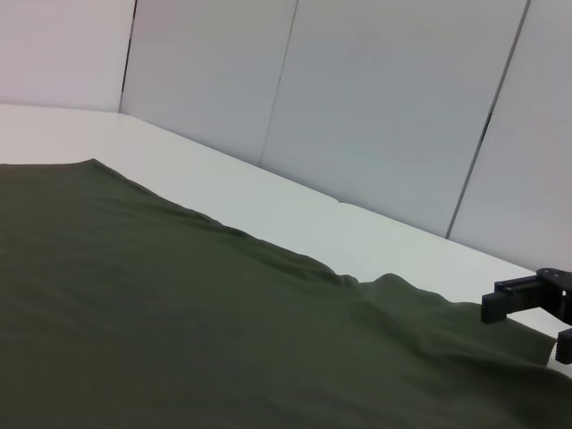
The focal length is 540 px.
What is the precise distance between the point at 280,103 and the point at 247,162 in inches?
5.19

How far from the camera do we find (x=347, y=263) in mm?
626

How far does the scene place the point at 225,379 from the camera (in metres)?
0.35

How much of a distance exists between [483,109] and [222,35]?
1.662 feet

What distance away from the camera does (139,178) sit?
754mm

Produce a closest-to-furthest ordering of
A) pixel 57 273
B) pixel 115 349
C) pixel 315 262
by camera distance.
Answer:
pixel 115 349, pixel 57 273, pixel 315 262

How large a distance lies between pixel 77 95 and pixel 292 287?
0.79 m

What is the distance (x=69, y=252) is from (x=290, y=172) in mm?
581

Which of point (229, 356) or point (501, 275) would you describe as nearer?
point (229, 356)

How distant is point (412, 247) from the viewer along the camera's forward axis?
2.513ft

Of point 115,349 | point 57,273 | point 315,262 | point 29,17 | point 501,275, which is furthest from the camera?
point 29,17

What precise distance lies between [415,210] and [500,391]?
0.50 metres

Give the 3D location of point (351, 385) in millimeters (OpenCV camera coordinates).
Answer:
(49, 116, 377)

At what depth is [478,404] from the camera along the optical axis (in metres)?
0.39

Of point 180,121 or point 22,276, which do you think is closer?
point 22,276

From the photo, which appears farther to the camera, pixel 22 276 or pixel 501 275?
pixel 501 275

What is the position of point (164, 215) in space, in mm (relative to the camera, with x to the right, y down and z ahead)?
(-133, -2, 629)

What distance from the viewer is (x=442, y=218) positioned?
0.87 meters

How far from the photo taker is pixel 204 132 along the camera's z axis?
1.10 metres

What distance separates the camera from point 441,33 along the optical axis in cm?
83.8

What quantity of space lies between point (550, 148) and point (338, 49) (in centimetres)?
37.1

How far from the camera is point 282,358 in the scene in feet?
1.28

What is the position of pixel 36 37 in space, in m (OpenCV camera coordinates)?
(-0.444, -0.329, 1.004)
